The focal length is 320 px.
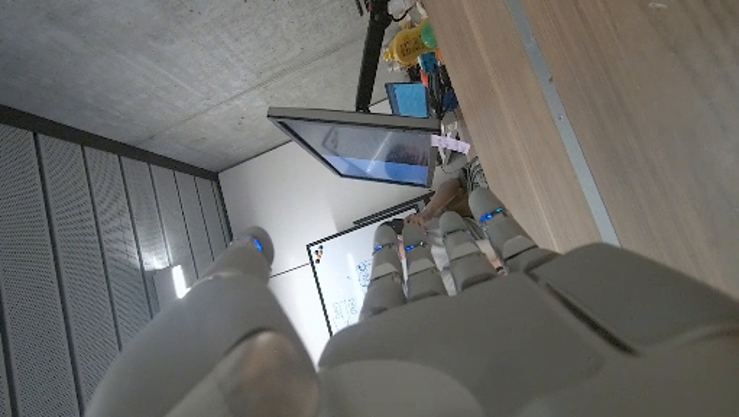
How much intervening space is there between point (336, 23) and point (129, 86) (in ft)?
3.179

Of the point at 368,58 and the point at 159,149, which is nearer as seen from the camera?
the point at 368,58

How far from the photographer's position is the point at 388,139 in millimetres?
722

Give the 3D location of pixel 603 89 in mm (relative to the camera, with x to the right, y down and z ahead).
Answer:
(129, -60, 188)

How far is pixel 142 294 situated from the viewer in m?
1.552

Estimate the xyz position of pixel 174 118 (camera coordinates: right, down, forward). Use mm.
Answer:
(-1080, -458, 1707)

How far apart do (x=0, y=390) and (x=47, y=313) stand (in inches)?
10.13

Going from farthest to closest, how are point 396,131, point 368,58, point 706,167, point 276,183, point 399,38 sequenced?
point 276,183 > point 399,38 > point 368,58 > point 396,131 > point 706,167

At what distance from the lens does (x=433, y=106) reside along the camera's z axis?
4.307 feet

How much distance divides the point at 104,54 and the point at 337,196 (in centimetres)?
146.5

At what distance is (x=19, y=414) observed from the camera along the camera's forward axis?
3.198ft

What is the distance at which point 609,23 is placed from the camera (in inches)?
6.67

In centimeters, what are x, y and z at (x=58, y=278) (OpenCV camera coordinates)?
(-126.8, 26.3, 121.6)

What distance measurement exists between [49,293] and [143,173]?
32.24 inches

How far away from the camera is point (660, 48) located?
14.7 cm

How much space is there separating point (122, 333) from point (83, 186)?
67.0 cm

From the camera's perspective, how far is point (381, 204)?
226.7 cm

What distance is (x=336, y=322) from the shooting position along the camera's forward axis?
206.5cm

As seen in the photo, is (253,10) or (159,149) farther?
(159,149)

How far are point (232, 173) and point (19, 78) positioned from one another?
1395 millimetres

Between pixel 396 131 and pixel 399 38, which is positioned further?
pixel 399 38

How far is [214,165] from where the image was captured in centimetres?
241.5

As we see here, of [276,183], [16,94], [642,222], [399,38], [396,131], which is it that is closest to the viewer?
[642,222]
